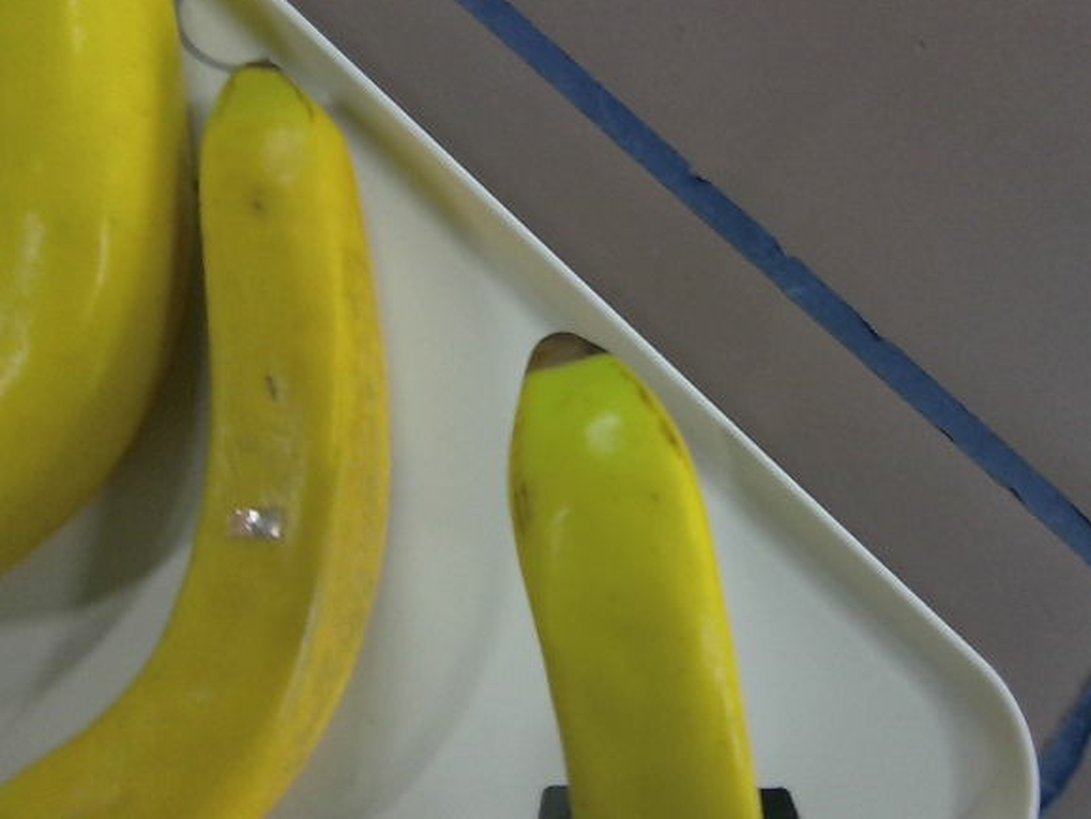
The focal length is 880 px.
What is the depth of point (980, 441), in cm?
23.4
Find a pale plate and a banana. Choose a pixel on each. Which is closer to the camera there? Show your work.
Pale plate: at (880, 719), depth ≈ 21.5 cm
Banana: at (615, 549), depth ≈ 12.7 cm
Compare the depths: 12.7 < 21.5
Closer: banana
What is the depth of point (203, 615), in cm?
17.6
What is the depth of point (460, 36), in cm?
23.9
